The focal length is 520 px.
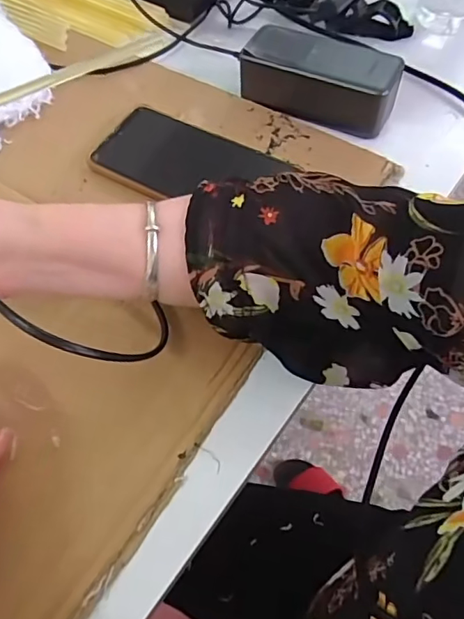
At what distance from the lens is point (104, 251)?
11.45 inches

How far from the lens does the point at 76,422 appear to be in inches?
12.36

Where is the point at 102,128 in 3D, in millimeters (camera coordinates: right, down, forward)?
(-117, -163, 449)

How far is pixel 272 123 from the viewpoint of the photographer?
439 mm

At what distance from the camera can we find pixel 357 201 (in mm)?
289

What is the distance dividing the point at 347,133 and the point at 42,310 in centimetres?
28.6

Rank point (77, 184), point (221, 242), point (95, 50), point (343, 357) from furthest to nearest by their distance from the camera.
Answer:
1. point (95, 50)
2. point (77, 184)
3. point (343, 357)
4. point (221, 242)

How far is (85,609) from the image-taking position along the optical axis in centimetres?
27.4

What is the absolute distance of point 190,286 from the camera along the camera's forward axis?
300 mm

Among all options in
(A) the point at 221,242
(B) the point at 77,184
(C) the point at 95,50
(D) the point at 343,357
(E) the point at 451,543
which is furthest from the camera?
(C) the point at 95,50

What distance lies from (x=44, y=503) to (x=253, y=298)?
6.41 inches

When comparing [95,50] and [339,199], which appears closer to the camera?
[339,199]

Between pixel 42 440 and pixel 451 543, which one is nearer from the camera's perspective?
pixel 451 543

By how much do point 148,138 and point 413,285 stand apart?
0.267 metres

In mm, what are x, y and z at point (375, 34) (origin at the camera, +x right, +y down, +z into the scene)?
(144, -276, 498)

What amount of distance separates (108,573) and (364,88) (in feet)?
1.228

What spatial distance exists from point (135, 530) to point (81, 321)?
137 mm

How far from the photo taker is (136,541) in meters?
0.289

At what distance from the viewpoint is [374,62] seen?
1.348 feet

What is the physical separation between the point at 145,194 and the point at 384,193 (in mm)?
188

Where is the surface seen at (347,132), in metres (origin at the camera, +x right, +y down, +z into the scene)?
(0.098, -0.152, 0.432)

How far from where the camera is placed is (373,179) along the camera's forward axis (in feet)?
1.350
